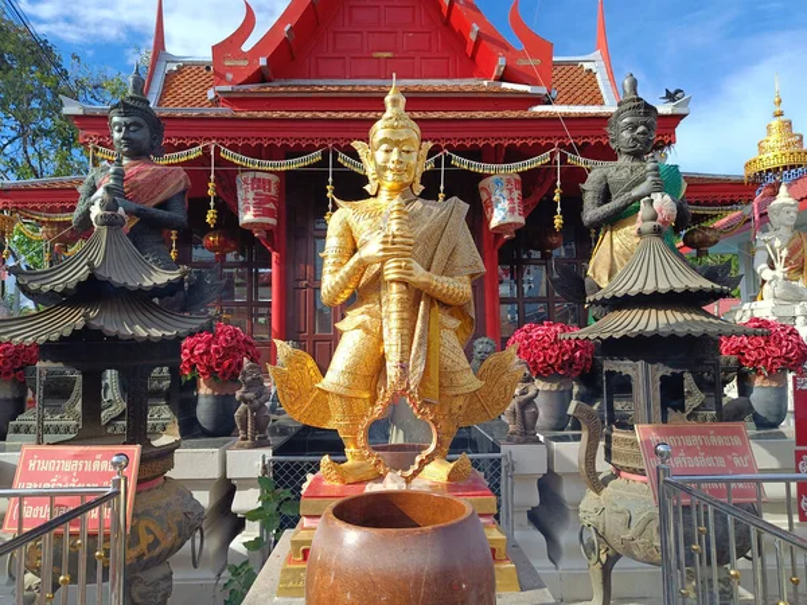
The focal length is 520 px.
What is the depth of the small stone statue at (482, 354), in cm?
501.4
